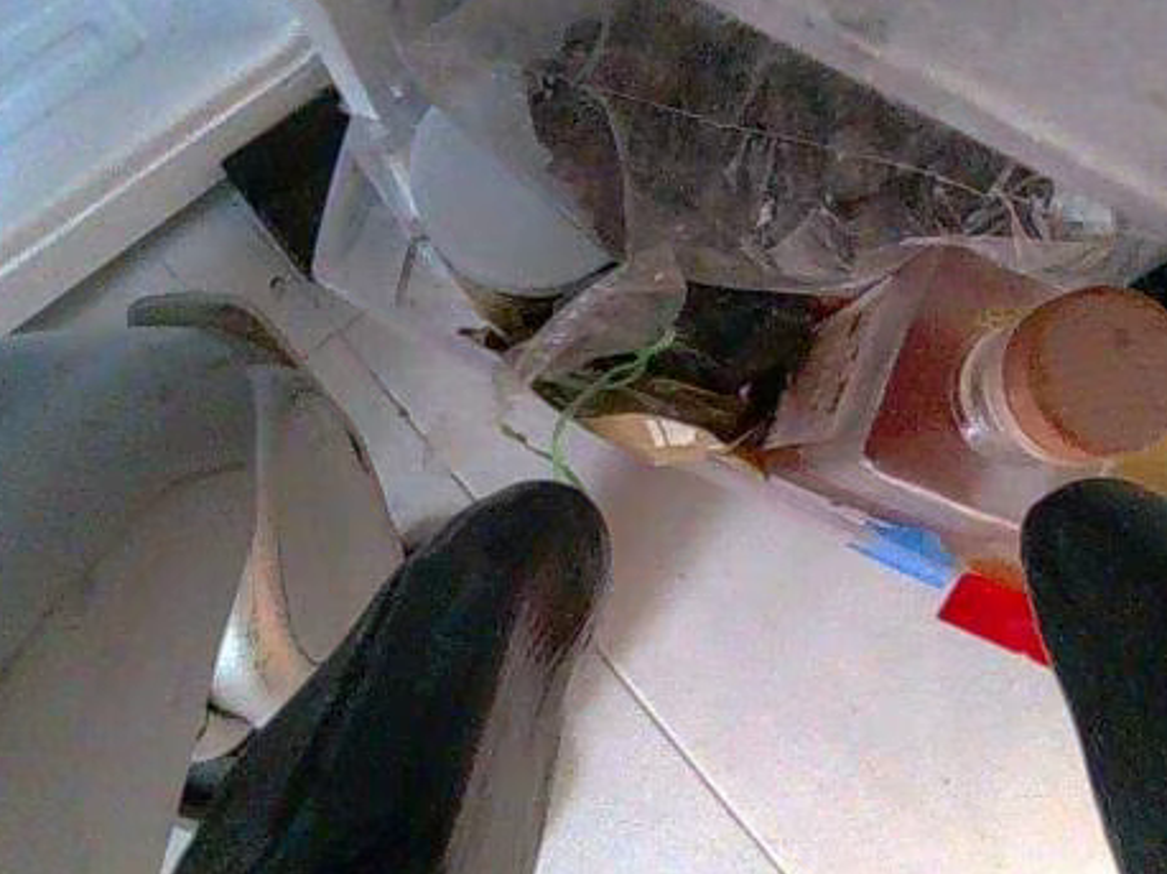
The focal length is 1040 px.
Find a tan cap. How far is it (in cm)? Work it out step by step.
Position in the image: (1096, 365)
Edge pixels: (1077, 291), (1115, 455)
Size in pixels = sqrt((1115 - 1077)**2 + (455 - 291)**2) = 168 px
True size ~ 3.1 cm
Depth = focal length * true size / size in pixels = 1040 * 3.1 / 168 = 19.2 cm
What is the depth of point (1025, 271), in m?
0.236
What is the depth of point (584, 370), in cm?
31.5
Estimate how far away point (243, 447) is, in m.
0.220
